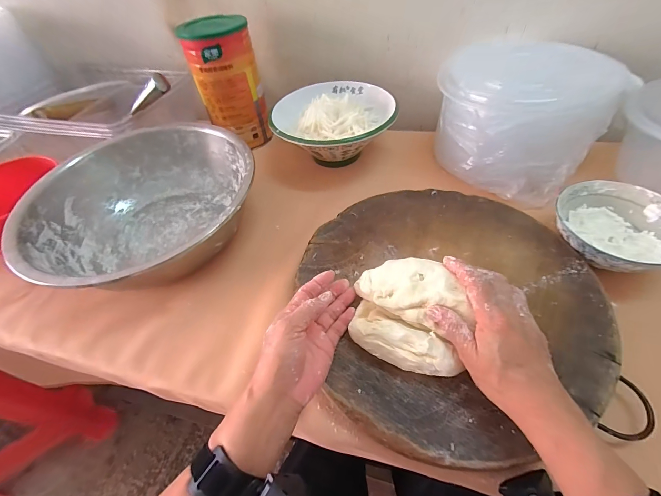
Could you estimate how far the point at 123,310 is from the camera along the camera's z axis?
443 millimetres

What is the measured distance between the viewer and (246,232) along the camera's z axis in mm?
498

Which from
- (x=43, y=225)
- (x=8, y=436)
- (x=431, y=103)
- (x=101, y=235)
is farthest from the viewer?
(x=8, y=436)

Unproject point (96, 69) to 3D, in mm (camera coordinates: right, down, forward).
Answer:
(-590, -449, 769)

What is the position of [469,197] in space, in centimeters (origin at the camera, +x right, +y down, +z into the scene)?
(21.2, -7.7, 46.6)

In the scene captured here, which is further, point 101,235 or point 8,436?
point 8,436

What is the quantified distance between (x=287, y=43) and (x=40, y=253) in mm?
608

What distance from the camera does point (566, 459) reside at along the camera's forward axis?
0.214m

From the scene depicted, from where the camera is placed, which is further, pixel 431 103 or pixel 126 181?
pixel 431 103

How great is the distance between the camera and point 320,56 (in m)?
0.684

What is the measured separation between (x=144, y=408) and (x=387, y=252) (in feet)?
3.475

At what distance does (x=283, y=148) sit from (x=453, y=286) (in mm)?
484

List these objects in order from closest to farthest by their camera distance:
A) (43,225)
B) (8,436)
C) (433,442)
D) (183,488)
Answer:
(183,488) → (433,442) → (43,225) → (8,436)

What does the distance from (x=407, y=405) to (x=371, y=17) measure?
66.0 centimetres

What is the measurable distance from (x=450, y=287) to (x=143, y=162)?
58.6 cm

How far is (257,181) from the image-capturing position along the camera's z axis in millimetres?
580

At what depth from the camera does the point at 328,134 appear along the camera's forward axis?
54.8 centimetres

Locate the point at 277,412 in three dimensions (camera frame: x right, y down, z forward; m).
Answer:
(-0.047, 0.143, 0.266)

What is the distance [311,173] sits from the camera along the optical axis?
61.0 centimetres

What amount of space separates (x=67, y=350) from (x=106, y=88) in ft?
2.127

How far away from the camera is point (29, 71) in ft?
2.374

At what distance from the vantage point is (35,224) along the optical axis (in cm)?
45.3
